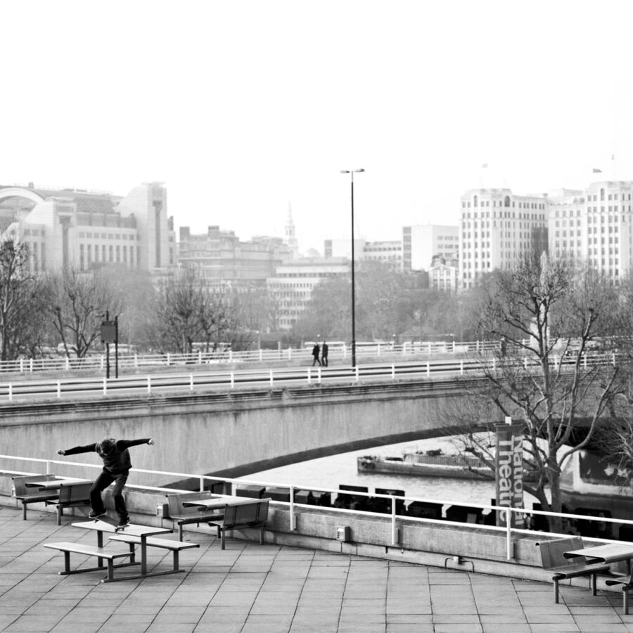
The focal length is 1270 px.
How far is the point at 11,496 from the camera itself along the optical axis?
883 inches

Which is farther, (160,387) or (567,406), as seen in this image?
(567,406)

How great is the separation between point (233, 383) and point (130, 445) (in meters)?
26.2

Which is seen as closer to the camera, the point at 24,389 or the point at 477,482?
the point at 24,389

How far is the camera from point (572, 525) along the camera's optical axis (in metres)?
46.1

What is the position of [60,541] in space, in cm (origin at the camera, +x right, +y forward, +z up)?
(-373, 1855, -327)

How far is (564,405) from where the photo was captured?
4731 cm

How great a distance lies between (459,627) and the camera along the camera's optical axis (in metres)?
13.0

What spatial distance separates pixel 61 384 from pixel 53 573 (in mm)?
23210

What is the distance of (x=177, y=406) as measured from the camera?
128 ft

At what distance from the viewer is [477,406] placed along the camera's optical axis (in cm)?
4759

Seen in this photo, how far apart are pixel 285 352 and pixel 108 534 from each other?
4613 centimetres

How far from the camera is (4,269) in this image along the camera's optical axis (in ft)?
237

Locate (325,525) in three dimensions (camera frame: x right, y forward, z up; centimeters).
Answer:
(12, 1745, -287)

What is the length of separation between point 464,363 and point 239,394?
1310 centimetres

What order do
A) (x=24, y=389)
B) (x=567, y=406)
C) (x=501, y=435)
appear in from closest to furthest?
(x=501, y=435) < (x=24, y=389) < (x=567, y=406)

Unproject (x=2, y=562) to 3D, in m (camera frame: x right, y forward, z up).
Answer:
(-4.18, 16.95, -3.27)

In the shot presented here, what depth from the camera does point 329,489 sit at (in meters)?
18.5

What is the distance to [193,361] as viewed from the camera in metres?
68.0

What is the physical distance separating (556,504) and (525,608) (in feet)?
105

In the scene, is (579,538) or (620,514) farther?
(620,514)

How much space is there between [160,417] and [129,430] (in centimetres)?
119

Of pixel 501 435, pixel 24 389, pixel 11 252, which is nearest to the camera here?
pixel 501 435
